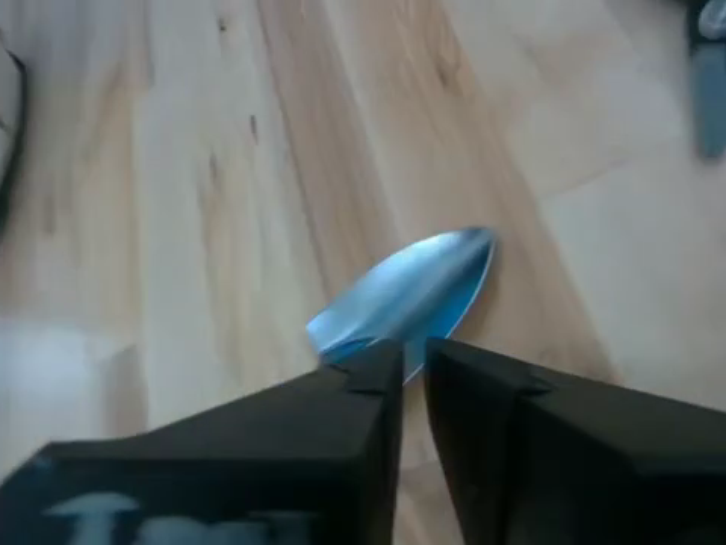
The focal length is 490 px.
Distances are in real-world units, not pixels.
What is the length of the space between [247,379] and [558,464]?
144mm

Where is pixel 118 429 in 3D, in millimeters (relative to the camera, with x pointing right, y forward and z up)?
(-106, 211, -68)

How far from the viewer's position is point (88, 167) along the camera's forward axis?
0.288 meters

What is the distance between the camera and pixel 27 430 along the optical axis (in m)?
0.247

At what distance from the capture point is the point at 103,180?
274 mm

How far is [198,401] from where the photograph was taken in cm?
19.1

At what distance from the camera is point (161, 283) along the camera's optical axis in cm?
22.3

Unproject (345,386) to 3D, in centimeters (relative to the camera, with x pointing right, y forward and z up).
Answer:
(-0.2, 6.9, -1.6)

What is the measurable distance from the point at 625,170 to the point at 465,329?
62 millimetres

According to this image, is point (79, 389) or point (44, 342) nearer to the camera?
point (79, 389)

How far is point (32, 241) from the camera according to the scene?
300 mm

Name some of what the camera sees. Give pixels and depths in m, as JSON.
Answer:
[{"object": "trowel", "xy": [412, 297], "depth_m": 0.147}]

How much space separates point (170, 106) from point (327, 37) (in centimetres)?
10.1

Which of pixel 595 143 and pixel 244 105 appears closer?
pixel 595 143

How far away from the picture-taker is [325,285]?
0.574 ft

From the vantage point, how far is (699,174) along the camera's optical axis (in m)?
0.123

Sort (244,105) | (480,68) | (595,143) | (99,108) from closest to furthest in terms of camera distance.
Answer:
(595,143) → (480,68) → (244,105) → (99,108)

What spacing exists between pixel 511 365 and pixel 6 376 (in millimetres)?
297
